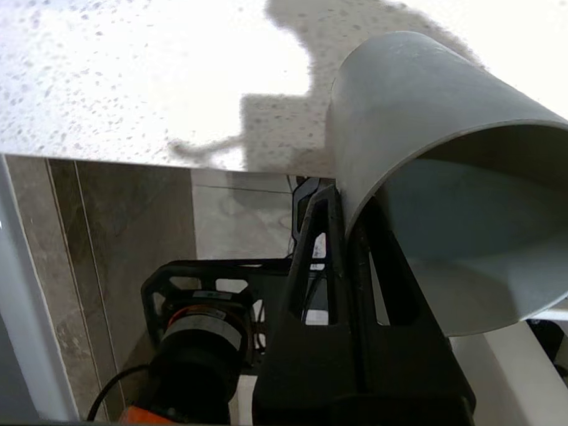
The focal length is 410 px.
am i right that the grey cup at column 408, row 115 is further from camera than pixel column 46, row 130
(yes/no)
no
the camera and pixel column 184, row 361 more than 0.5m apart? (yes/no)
no
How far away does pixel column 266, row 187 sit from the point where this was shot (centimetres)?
111.5cm
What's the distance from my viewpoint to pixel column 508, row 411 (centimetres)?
28.2cm
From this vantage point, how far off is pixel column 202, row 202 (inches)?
45.3in
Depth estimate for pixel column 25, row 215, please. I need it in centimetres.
60.4cm
